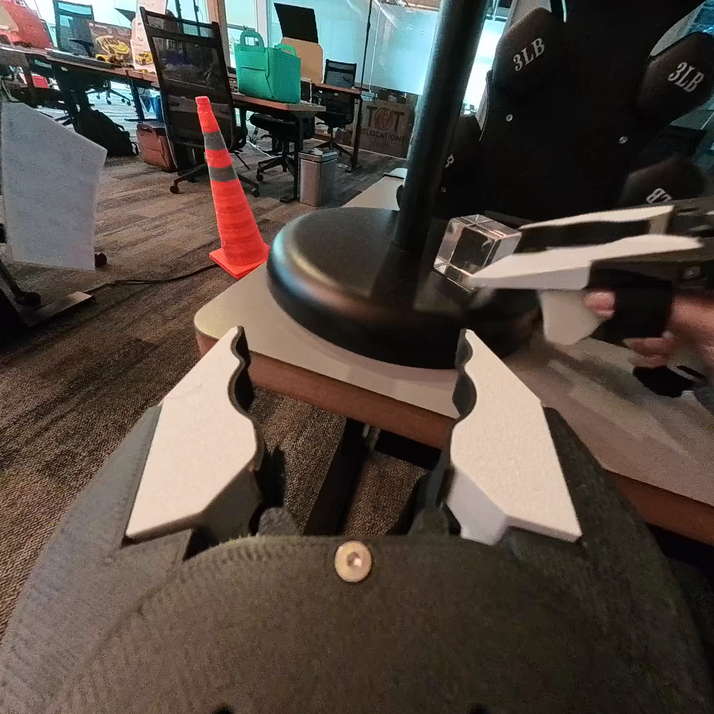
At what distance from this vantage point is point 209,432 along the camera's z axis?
3.07 inches

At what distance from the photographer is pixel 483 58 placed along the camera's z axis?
14.598 feet

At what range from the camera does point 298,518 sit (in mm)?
758

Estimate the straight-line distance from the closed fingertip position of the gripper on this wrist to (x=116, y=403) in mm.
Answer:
1082

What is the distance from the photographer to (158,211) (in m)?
2.102

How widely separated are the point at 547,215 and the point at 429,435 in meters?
0.399

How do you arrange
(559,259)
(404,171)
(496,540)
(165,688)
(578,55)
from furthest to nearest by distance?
(404,171) → (578,55) → (559,259) → (496,540) → (165,688)

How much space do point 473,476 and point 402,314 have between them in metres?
0.135

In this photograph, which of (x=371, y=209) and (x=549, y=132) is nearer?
(x=371, y=209)

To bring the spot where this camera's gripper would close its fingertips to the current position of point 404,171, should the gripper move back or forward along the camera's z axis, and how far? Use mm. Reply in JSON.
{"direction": "forward", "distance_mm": 572}

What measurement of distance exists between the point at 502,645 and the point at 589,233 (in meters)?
0.244

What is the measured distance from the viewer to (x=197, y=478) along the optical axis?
0.220 feet

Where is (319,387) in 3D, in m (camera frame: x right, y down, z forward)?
(-0.023, 0.019, 0.189)

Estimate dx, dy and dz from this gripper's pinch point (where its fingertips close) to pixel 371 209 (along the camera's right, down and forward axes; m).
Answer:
(0.016, -0.150, 0.183)

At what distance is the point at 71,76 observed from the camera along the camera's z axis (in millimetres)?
2774

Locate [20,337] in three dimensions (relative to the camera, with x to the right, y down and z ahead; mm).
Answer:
(-1195, -69, 1065)

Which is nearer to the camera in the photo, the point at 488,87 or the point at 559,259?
the point at 559,259

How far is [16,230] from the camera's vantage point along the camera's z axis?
87.9cm

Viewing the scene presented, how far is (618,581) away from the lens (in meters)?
0.051

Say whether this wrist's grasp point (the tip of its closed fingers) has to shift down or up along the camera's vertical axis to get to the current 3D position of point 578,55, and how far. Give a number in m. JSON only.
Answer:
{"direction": "up", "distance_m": 0.306}

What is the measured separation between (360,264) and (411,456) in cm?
18.5

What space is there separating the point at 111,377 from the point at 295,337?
3.625 ft

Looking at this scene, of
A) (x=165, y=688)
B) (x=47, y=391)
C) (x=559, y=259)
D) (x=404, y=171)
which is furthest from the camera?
(x=47, y=391)

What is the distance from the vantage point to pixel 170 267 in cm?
157.1

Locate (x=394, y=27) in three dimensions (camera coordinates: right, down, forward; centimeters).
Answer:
(57.2, -503.7, 458.2)

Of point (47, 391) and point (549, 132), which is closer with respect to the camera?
point (549, 132)

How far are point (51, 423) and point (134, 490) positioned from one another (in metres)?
1.141
